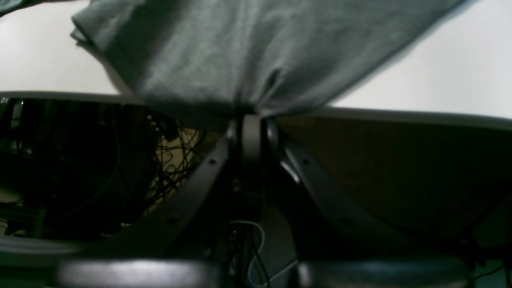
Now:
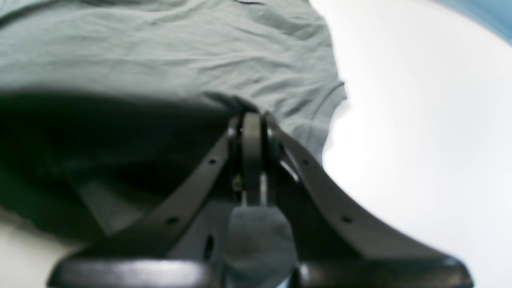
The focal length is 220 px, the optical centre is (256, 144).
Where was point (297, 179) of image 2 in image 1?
on the gripper
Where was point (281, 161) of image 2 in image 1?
on the gripper
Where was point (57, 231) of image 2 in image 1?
out of view
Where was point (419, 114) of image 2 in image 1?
out of view
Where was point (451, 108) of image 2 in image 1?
out of view
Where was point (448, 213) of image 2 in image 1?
out of view
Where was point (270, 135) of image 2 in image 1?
on the gripper
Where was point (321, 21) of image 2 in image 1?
out of view
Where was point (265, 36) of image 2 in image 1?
out of view
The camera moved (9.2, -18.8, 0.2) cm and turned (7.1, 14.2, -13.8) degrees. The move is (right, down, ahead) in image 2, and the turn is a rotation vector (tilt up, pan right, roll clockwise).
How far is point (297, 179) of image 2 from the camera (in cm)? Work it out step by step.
Same point in image 1: it moves with the camera, so can't triangulate
Estimated depth ≈ 7.5 cm
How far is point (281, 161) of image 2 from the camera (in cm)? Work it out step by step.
Same point in image 1: it moves with the camera, so can't triangulate
Estimated depth ≈ 8.6 cm
